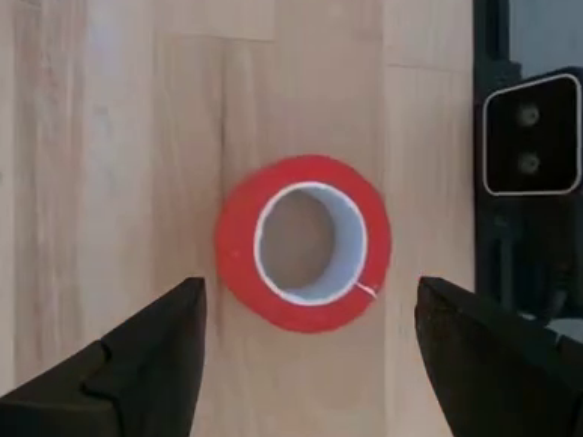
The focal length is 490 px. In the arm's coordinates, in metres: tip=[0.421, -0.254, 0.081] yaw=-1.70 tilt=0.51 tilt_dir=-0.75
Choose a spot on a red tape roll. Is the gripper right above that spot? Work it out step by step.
Red tape roll: pixel (303, 246)
Spot straight below the gripper: (242, 274)
Gap right in the image ≈ 0.030 m
Gap up in the image ≈ 0.009 m
Image right, in the arm's axes = (cos(yaw), sin(yaw)) = (cos(-1.70), sin(-1.70)) = (-0.129, -0.992)
Image up, in the arm's axes = (-sin(yaw), cos(yaw)) = (0.992, -0.129)
Move = gap right × image right + gap up × image up = 0.030 × (-0.129, -0.992) + 0.009 × (0.992, -0.129) = (0.005, -0.031) m
Target = tip + move = (0.421, -0.254) + (0.005, -0.031) = (0.426, -0.285) m
Distance to move = √(0.005² + (-0.031)²) = 0.031 m
Lined up (within 0.02 m)? 0.031 ≥ 0.02, so no
